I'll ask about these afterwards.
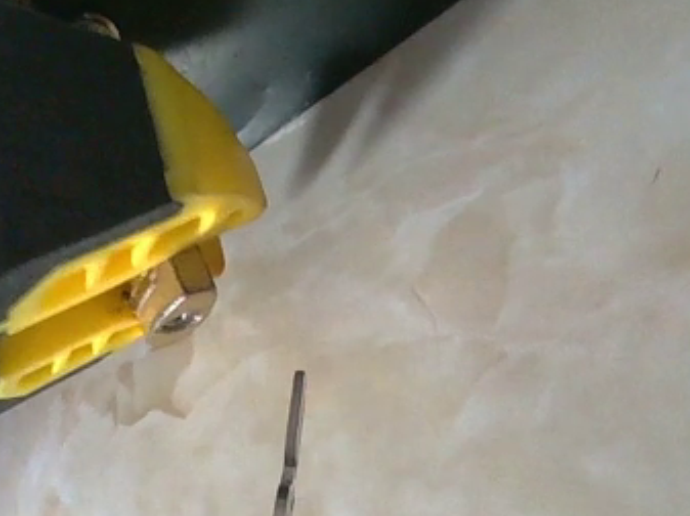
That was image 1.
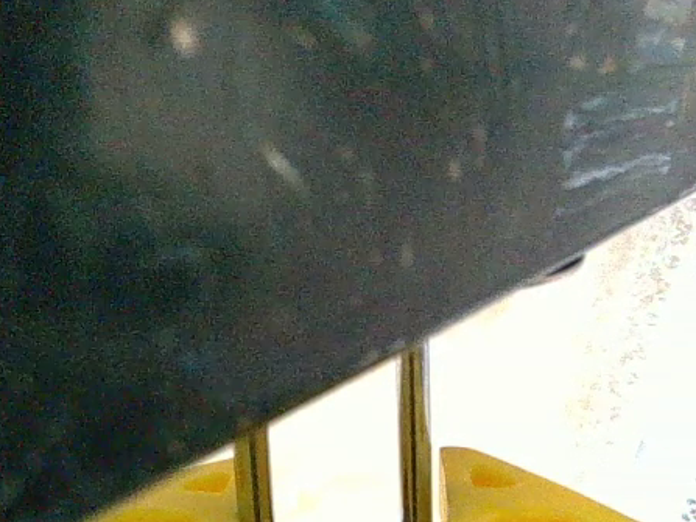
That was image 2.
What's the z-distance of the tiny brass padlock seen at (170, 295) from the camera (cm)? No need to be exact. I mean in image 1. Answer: 16cm
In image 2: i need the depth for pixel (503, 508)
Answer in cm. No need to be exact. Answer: 7cm
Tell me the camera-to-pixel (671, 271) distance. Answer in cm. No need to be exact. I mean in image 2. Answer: 43cm
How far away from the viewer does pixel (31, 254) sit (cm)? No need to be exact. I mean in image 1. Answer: 12cm
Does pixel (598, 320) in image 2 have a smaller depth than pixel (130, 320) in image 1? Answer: no
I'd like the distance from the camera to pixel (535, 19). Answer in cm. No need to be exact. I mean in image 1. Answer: 17cm
